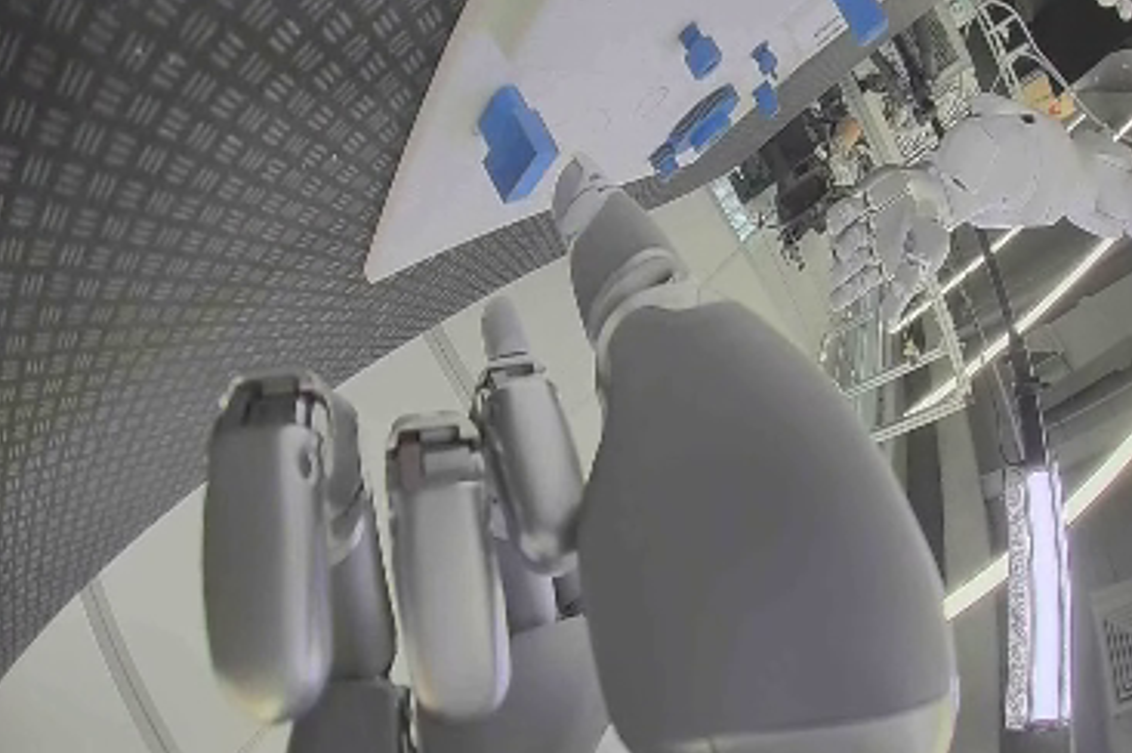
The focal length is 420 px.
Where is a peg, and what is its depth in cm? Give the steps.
Pixel: (519, 137)
Edge pixels: (487, 103), (535, 182)
Size in the image = √((535 - 487)² + (182 - 103)²) = 92 px
Real size ≈ 2.7 cm
Depth = focal length × real size / size in the image = 420 × 2.7 / 92 = 12.3 cm
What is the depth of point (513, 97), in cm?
12.3
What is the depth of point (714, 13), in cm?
14.3
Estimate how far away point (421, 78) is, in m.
0.102
